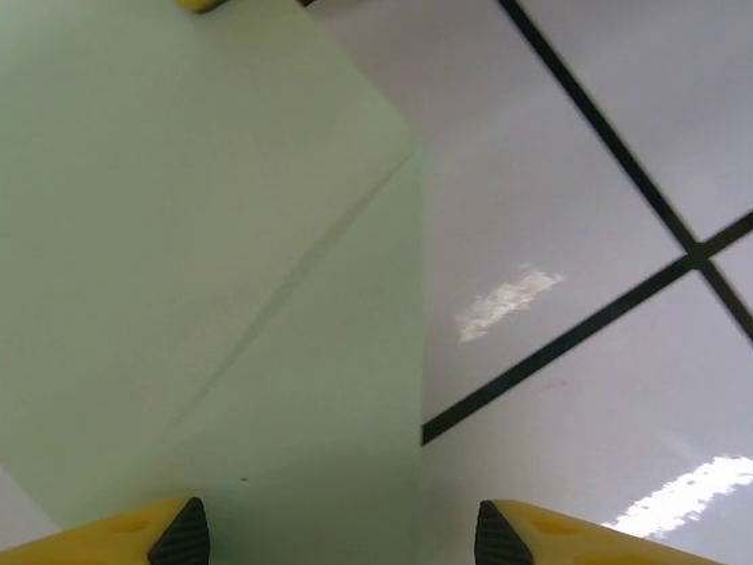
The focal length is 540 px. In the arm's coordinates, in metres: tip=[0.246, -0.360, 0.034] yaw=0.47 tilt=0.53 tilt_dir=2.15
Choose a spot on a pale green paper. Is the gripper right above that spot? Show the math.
Pale green paper: at (163, 202)
Where the gripper would land: (348, 489)
Offset right in the picture ≈ -0.043 m
Offset up in the picture ≈ 0.066 m
Picture right, in the arm's axes = (cos(yaw), sin(yaw)) = (cos(0.47), sin(0.47)) = (0.892, 0.453)
Picture up, in the arm's axes = (-sin(yaw), cos(yaw)) = (-0.453, 0.892)
Move = offset right * picture right + offset up * picture up = -0.043 * (0.892, 0.453) + 0.066 * (-0.453, 0.892) = (-0.068, 0.039) m
Goal = tip + move = (0.246, -0.360) + (-0.068, 0.039) = (0.178, -0.321) m
Distance to move = sqrt((-0.068)^2 + 0.039^2) = 0.078 m
Lined up (within 0.02 m)? 0.078 >= 0.02, so no
